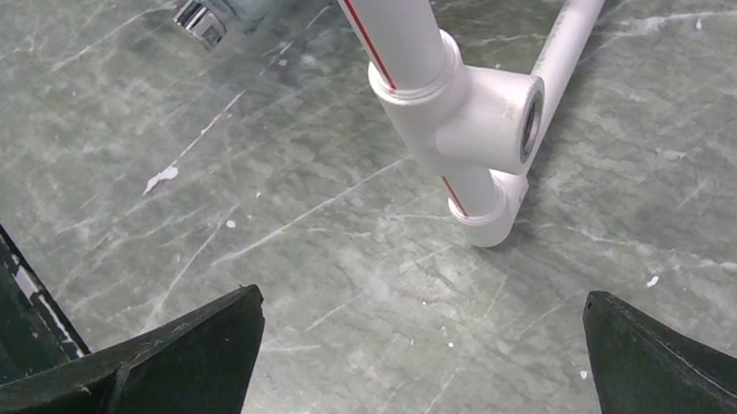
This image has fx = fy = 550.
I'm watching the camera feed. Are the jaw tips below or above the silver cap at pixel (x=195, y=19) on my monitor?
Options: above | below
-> below
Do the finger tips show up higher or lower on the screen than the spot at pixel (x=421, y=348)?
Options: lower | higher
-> higher
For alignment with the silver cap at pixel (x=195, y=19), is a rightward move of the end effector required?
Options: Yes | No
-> No
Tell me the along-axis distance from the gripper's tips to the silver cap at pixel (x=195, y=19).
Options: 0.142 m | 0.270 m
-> 0.270 m
